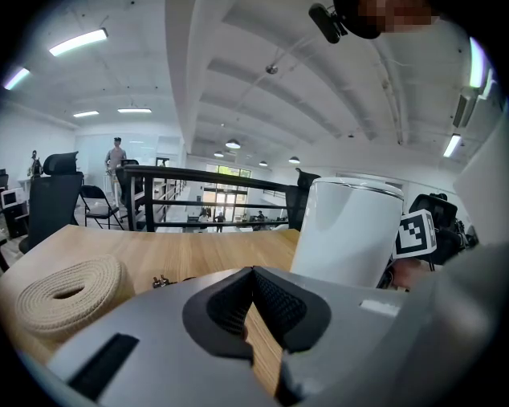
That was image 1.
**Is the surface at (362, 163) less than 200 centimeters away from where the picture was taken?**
No

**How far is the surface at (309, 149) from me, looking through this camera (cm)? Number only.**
528

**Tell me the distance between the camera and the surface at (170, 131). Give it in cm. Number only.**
359

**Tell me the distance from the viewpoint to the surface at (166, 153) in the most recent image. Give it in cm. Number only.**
411

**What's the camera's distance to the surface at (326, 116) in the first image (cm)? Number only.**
324

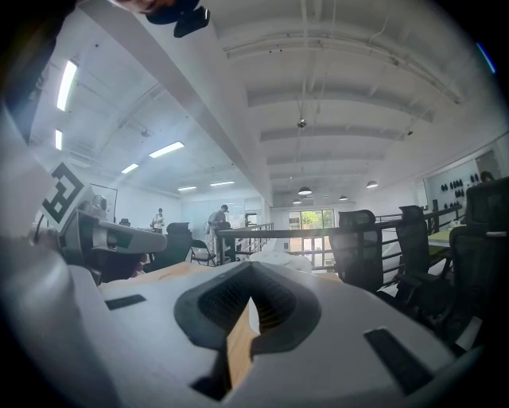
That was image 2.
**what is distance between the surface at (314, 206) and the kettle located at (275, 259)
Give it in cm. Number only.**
637

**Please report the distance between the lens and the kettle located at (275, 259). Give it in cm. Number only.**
33

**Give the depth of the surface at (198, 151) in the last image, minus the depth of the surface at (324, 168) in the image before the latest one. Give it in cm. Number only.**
-105

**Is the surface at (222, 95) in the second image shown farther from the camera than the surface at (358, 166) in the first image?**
No

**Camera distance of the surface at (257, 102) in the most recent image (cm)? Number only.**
211

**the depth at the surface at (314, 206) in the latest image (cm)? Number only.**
593

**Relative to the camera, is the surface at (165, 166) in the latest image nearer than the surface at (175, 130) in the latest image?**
No

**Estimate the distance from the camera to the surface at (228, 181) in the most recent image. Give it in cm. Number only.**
555

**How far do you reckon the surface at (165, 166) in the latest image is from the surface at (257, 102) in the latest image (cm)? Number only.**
468

